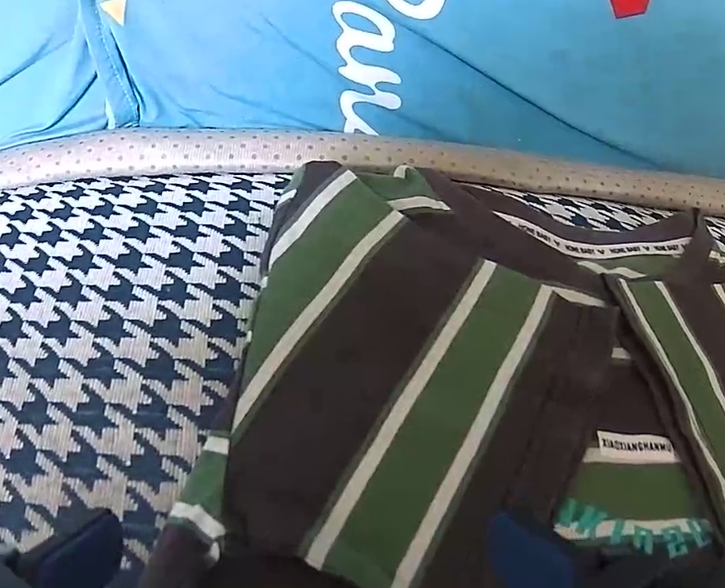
<question>Say the depth of the spot at (592, 25). Use mm.</question>
<answer>~358 millimetres</answer>
<question>Note to self: check how much farther the spot at (533, 48) is from the camera than the spot at (665, 408). Use mm.</question>
<answer>~122 millimetres</answer>
<question>Relative to the camera, is the spot at (668, 280) nearer than the spot at (623, 184)?</question>
<answer>yep</answer>
